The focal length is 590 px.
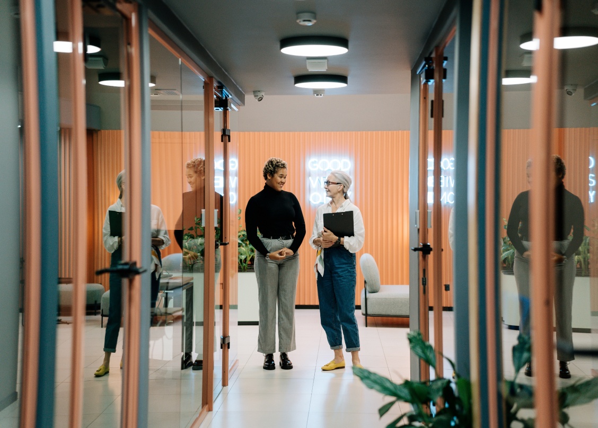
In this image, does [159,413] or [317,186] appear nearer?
[159,413]

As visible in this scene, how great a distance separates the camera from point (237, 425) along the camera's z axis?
12.4ft

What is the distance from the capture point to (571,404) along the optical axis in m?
1.51

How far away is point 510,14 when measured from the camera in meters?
1.88

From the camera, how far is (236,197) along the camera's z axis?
554cm

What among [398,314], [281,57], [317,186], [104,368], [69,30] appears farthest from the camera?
[317,186]

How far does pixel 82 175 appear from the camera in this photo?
194 cm

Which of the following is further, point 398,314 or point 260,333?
point 398,314

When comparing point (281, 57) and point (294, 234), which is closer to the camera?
point (281, 57)

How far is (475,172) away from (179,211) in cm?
177

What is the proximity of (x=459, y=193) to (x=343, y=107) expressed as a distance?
645 cm

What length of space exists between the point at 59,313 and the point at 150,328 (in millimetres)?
974

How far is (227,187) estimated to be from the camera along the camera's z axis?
15.9 feet

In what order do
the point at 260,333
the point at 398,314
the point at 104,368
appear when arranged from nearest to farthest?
the point at 104,368 < the point at 260,333 < the point at 398,314

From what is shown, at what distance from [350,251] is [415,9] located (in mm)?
2295

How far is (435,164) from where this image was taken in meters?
3.48

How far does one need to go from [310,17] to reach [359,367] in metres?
1.96

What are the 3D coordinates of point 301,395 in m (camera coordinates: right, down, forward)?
(0.02, 1.37, 4.42)

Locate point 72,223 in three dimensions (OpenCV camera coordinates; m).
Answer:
(-0.73, 0.03, 1.90)

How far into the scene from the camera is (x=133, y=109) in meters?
2.49

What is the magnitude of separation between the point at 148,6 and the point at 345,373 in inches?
136

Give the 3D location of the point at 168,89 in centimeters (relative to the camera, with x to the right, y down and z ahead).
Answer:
(-70, -67, 313)

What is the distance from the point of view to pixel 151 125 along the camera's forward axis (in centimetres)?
279
